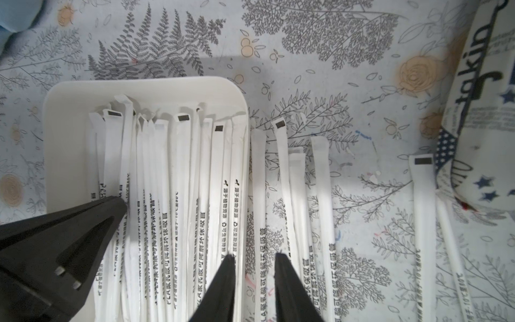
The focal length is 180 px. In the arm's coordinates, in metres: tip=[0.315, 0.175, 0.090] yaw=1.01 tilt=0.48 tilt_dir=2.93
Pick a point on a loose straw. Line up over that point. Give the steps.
Loose straw: pixel (259, 194)
Spot straight below the gripper: (270, 218)
Offset right in the image ≈ -0.010 m
Offset up in the image ≈ 0.021 m
Image right, in the arm's axes = (cos(yaw), sin(yaw)) = (cos(1.01), sin(1.01)) = (0.532, 0.847)
Image up, in the arm's axes = (-sin(yaw), cos(yaw)) = (-0.847, 0.532)
Move = offset right × image right + offset up × image up = -0.010 × (0.532, 0.847) + 0.021 × (-0.847, 0.532) = (-0.023, 0.003) m
New position = tip + move = (0.315, 0.175) + (-0.023, 0.003) = (0.292, 0.178) m
Length of the move = √((-0.023)² + 0.003²) = 0.023 m
Lined up to begin with (within 0.02 m)? 0.023 ≥ 0.02, so no
